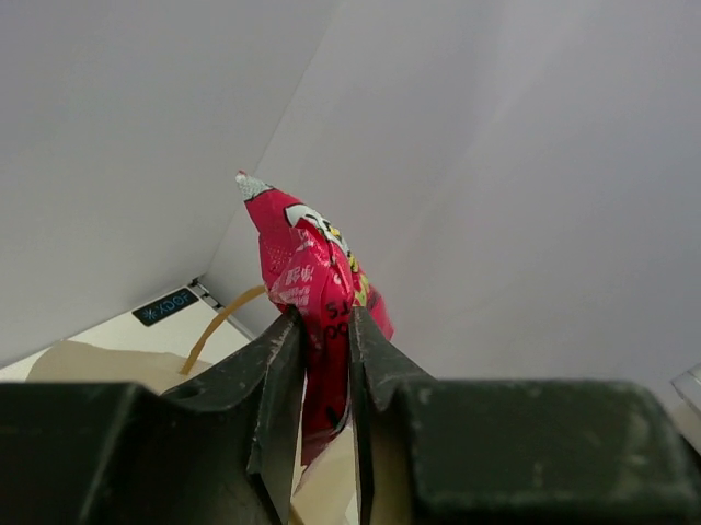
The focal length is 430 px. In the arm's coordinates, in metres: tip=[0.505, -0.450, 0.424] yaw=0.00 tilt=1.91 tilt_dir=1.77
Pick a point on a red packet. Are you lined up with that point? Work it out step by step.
Red packet: pixel (312, 272)
Going straight down, the gripper lands at: (326, 314)
Offset right in the picture ≈ -0.015 m
Offset up in the picture ≈ -0.013 m (measured parallel to the ground, though from here the point appears above the landing spot)
Picture right, in the arm's axes = (cos(yaw), sin(yaw)) = (cos(0.00), sin(0.00)) = (1.000, 0.000)
Picture up, in the arm's axes = (-sin(yaw), cos(yaw)) = (0.000, 1.000)
Move = offset right × picture right + offset up × picture up = -0.015 × (1.000, 0.000) + (-0.013) × (0.000, 1.000) = (-0.015, -0.013) m
New position = tip + move = (0.505, -0.450) + (-0.015, -0.013) = (0.490, -0.463) m
Distance to move = √((-0.015)² + (-0.013)²) = 0.01985 m
Lined up (within 0.02 m)? 0.01985 < 0.02, so yes
